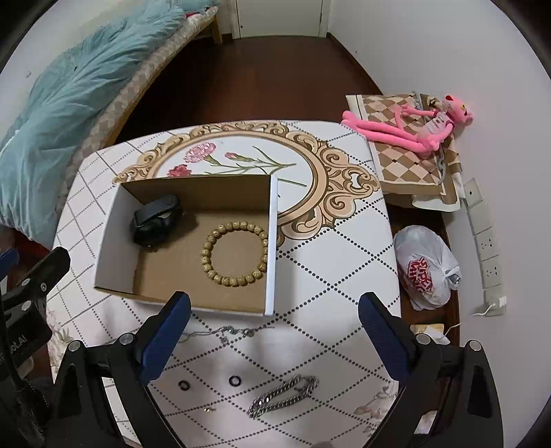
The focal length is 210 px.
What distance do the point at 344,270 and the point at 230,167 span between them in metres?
0.19

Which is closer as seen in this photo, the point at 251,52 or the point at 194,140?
the point at 194,140

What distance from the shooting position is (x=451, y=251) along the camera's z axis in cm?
57.7

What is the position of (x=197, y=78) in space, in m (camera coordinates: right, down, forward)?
(-0.531, -1.079, 1.104)

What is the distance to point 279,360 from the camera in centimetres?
19.0

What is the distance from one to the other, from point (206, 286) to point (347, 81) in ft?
4.79

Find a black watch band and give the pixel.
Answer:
(156, 221)

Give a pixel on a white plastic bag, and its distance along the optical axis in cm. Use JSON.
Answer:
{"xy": [425, 272], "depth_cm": 46.4}

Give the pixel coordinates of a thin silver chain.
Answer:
(224, 332)

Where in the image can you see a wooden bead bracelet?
(234, 253)

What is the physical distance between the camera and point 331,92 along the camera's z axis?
3.297 feet

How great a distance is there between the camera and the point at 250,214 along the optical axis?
24.1 centimetres

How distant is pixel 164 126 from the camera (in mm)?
927

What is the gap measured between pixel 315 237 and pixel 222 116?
966mm

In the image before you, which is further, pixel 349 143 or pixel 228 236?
pixel 349 143

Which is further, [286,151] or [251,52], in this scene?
[251,52]

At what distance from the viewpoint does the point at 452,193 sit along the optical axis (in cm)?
50.4

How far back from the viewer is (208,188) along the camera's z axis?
0.20m

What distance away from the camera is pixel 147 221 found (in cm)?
19.3

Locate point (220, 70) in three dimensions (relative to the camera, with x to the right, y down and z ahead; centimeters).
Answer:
(-37.9, -115.6, 113.1)

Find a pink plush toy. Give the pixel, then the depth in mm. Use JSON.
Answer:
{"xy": [410, 124], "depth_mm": 601}

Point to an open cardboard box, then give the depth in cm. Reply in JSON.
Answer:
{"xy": [271, 241], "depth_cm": 16.0}

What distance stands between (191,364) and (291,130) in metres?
0.34
